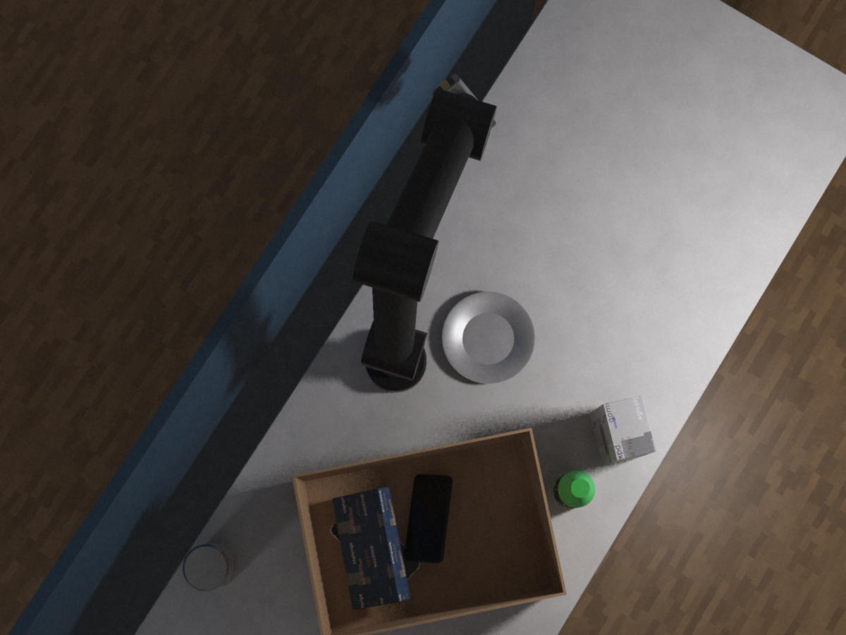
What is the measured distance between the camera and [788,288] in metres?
2.957

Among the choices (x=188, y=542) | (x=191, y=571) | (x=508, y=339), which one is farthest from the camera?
(x=188, y=542)

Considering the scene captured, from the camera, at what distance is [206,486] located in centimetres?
255.8

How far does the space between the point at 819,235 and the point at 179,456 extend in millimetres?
1574

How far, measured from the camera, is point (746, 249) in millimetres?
2296

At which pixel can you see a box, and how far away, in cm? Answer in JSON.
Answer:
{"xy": [622, 430], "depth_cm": 207.5}

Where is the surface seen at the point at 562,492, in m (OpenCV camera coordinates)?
(0.223, 0.278, 2.121)

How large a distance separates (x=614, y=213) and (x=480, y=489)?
529 millimetres

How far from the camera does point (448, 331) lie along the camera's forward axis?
2.259 m

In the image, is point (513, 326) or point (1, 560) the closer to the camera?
point (513, 326)

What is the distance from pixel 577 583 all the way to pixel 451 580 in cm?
20.9

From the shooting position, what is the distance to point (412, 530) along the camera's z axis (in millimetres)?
2197

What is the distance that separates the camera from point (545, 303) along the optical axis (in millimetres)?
2281

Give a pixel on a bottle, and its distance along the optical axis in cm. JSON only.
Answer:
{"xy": [574, 490], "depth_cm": 208.6}

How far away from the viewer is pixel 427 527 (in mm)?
2186

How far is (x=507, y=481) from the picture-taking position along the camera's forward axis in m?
2.230

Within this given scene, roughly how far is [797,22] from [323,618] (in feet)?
5.956

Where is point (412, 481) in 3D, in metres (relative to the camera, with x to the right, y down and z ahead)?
(-0.018, 0.274, 2.230)

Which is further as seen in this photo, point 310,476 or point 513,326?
point 513,326
